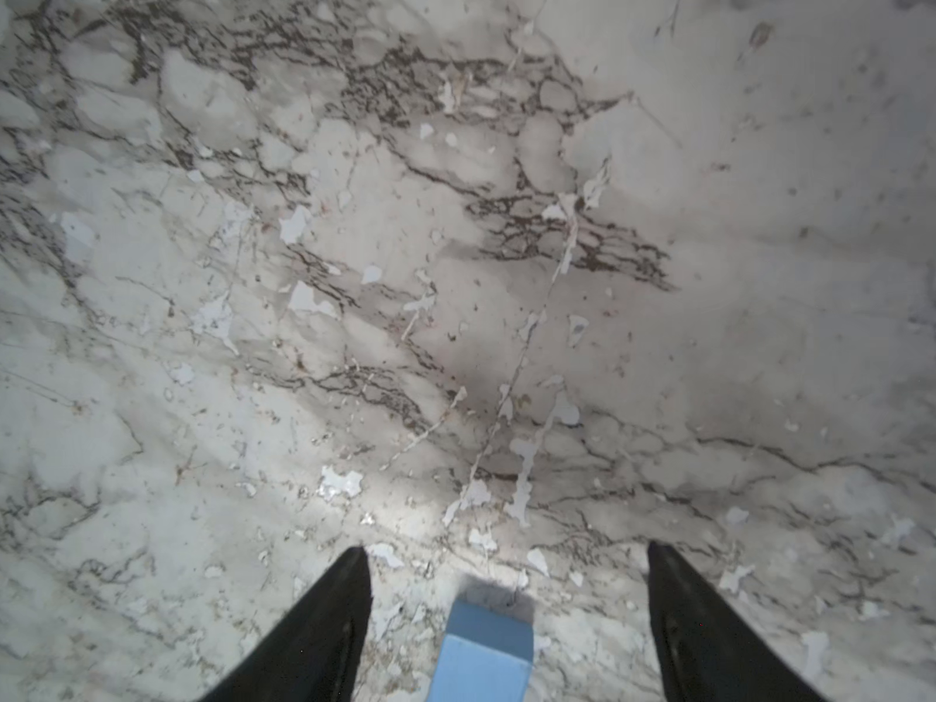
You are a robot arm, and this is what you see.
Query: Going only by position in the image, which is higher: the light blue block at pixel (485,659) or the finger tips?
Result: The finger tips
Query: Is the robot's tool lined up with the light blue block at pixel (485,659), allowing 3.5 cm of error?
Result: No
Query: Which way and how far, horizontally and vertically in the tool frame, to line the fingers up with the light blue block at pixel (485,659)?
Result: 5 mm to the left and 46 mm down
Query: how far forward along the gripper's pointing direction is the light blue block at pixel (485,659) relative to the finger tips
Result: ~6 mm
